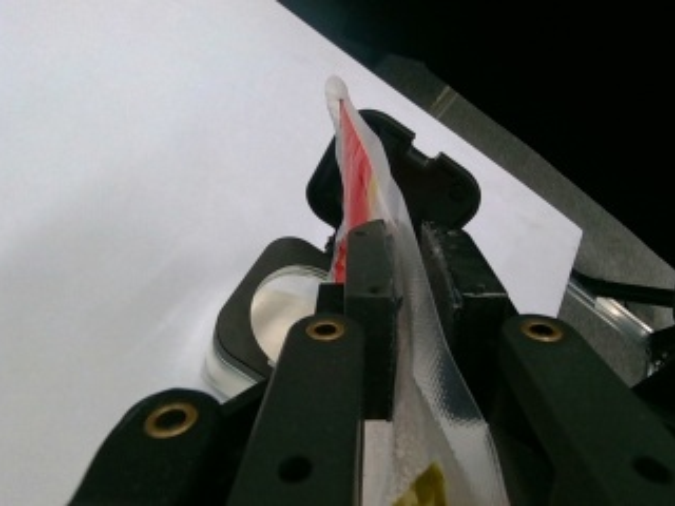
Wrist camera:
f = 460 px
Report the depth value at the point at 174,169. It's roughly 33.1 cm from the lens.
Depth comparison between the point at 136,104 and the point at 36,439: which is farther? That would be the point at 136,104.
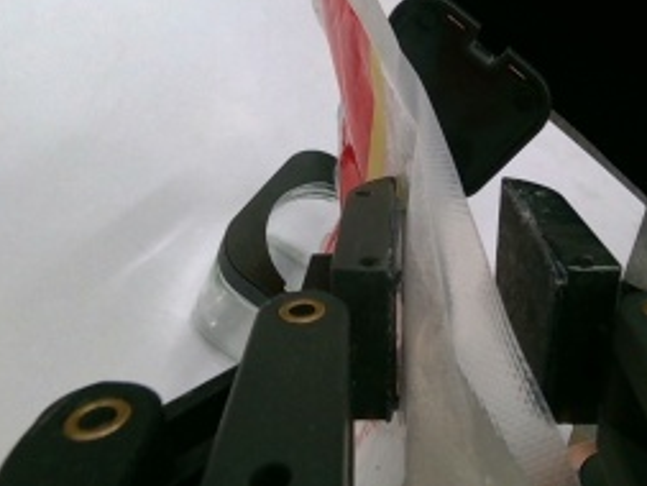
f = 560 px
Report the depth value at the point at 415,1. It's roughly 20.0 cm from the lens.
Depth comparison between the point at 75,211 and the point at 586,208: which is farther? That would be the point at 586,208.
